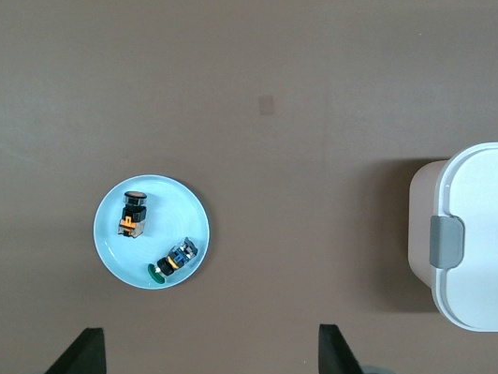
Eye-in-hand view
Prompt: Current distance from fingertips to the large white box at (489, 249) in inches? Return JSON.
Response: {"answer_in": 16.3}

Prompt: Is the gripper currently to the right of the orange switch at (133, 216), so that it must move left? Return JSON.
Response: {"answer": true}

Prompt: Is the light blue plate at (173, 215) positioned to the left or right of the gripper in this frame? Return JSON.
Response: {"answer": "left"}

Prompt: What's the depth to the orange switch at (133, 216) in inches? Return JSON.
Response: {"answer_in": 21.6}

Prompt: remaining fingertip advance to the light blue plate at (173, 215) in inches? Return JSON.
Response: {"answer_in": 16.8}

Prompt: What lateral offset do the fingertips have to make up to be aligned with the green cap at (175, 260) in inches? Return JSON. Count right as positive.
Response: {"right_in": -3.3}

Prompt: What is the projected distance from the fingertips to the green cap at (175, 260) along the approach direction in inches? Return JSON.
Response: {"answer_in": 15.4}

